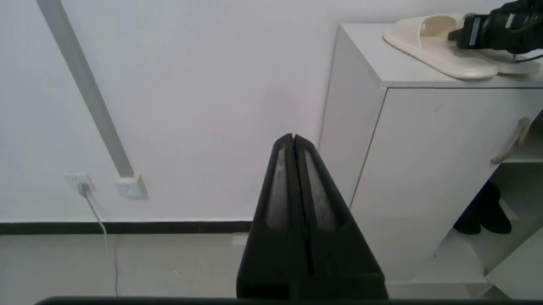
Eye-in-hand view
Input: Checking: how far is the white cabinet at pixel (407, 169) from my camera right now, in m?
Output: 0.489
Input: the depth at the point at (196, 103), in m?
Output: 0.729
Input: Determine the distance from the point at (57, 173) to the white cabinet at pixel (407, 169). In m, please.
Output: 1.018
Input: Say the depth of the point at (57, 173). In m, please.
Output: 0.893
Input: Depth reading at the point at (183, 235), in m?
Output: 1.111
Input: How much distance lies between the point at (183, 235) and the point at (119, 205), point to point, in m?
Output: 0.267
